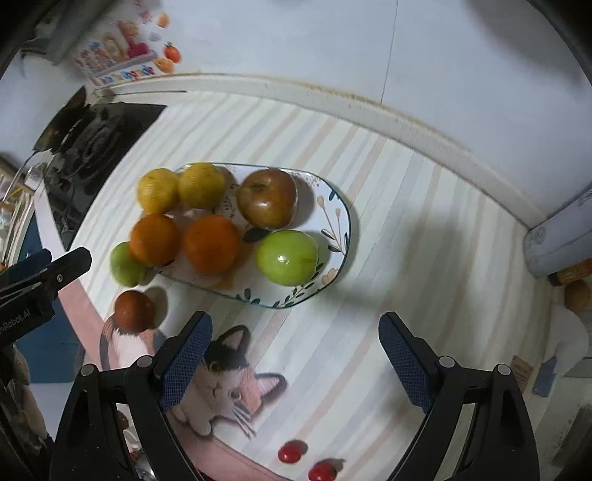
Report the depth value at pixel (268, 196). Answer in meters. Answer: 0.209 meters
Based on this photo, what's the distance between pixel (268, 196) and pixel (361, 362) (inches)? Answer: 7.6 inches
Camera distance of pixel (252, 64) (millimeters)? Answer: 286 millimeters
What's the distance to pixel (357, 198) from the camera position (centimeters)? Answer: 26.8 centimeters
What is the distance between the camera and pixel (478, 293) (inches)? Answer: 8.5 inches
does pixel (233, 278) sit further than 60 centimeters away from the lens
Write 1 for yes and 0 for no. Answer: 0
